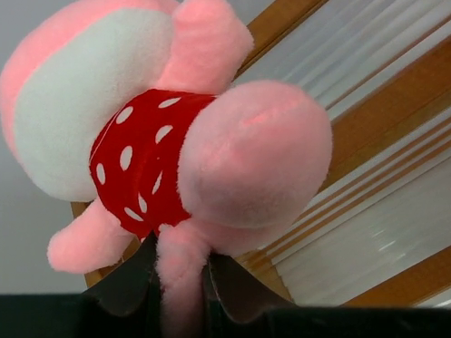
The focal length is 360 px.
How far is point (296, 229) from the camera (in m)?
0.428
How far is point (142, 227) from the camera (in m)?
0.126
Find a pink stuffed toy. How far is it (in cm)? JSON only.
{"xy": [124, 117], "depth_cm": 12.9}
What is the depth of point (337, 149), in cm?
14.2
